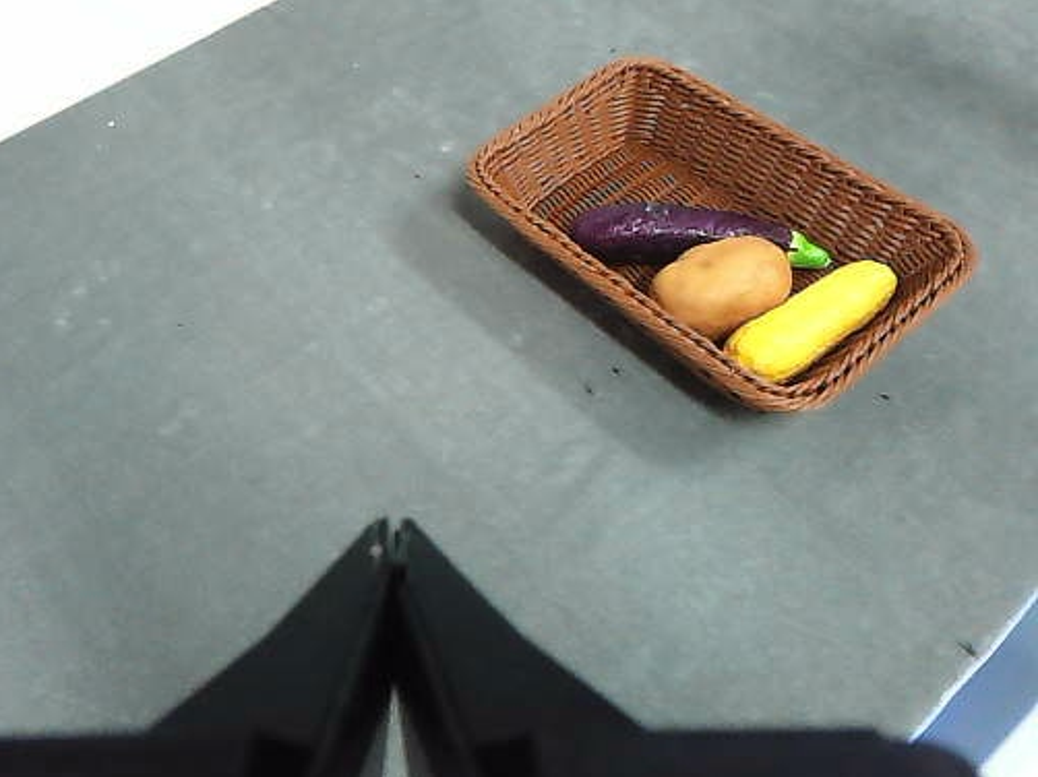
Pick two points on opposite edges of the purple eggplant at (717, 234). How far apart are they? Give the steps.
Physical span ≈ 15.8 cm
Edges: (571, 230), (807, 238)
Span in the image = √((807 - 571)² + (238 - 230)²) = 236 px
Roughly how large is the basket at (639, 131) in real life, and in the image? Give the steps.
Physical span ≈ 28.6 cm
Edges: (523, 117), (895, 341)
Span in the image = √((895 - 523)² + (341 - 117)²) = 434 px
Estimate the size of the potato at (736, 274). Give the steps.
Physical span ≈ 8.0 cm
Edges: (670, 313), (779, 250)
Span in the image = √((779 - 670)² + (313 - 250)²) = 126 px
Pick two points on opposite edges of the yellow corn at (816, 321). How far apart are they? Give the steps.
Physical span ≈ 4.0 cm
Edges: (798, 291), (832, 348)
Span in the image = √((832 - 798)² + (348 - 291)²) = 66 px
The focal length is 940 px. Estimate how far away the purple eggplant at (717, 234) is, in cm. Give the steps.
Depth = focal length · physical span / span in the image = 940 · 15.8 / 236 = 62.9 cm
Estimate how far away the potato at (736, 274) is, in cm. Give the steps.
Depth = focal length · physical span / span in the image = 940 · 8.0 / 126 = 59.7 cm
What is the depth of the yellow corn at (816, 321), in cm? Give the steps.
Depth = focal length · physical span / span in the image = 940 · 4.0 / 66 = 57.0 cm
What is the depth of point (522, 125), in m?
0.68
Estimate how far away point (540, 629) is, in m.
0.52
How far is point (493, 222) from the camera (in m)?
0.71
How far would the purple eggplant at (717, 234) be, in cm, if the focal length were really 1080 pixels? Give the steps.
Depth = focal length · physical span / span in the image = 1080 · 15.8 / 236 = 72.3 cm
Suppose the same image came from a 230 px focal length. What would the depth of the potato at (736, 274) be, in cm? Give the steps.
Depth = focal length · physical span / span in the image = 230 · 8.0 / 126 = 14.6 cm
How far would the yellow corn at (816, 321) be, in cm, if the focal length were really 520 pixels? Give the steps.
Depth = focal length · physical span / span in the image = 520 · 4.0 / 66 = 31.5 cm
